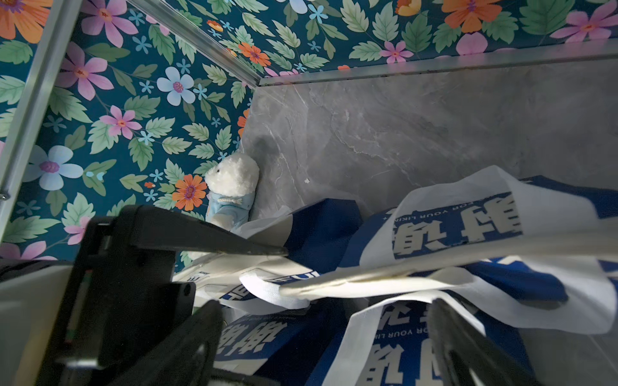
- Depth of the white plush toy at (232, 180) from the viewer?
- About 49.3 cm
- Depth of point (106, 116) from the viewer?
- About 46.6 cm
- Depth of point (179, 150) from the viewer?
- About 59.1 cm
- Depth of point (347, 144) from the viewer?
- About 44.5 cm
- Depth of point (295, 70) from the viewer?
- About 57.6 cm
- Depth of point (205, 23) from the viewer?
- About 50.9 cm
